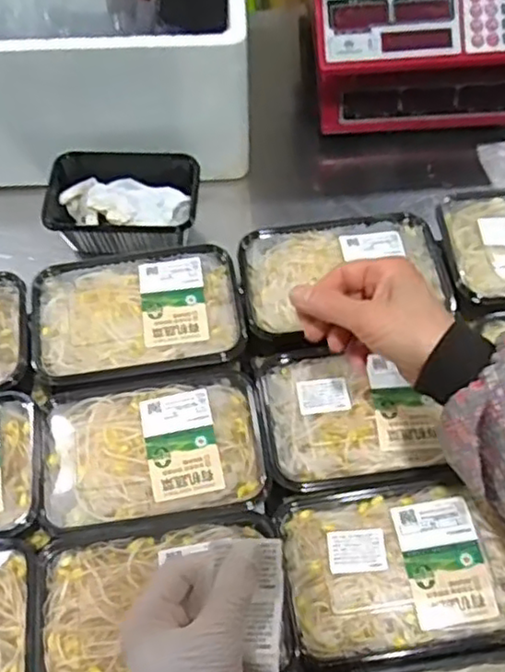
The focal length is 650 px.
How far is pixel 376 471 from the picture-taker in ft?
1.648

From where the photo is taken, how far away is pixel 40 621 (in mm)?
437

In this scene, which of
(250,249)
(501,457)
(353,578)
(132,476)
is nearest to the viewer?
(501,457)

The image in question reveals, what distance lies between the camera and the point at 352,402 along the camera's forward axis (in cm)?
52.9

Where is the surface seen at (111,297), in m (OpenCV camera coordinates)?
(-0.126, -0.030, 0.591)

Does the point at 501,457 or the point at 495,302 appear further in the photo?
the point at 495,302

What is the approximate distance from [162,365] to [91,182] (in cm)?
40.2

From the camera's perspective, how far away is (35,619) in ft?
1.429

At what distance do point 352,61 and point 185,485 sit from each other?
56.8 cm

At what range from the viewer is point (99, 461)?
50.7cm

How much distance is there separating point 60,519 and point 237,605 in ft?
0.676

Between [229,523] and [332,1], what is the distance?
634mm

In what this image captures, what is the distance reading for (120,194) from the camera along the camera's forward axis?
2.786 feet

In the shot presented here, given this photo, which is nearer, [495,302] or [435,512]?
[435,512]

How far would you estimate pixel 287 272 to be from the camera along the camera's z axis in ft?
1.996

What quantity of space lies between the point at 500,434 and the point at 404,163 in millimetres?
607

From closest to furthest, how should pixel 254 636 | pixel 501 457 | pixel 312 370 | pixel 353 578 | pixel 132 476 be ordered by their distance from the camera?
pixel 254 636
pixel 501 457
pixel 353 578
pixel 132 476
pixel 312 370

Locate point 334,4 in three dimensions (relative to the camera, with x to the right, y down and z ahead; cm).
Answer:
(9.6, -37.7, 81.9)

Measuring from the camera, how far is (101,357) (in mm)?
562

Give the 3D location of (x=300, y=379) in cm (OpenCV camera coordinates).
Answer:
(4.0, 4.0, 54.8)

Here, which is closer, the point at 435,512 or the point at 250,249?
the point at 435,512

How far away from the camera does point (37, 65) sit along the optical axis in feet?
2.637

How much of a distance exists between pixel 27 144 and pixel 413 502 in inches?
26.23
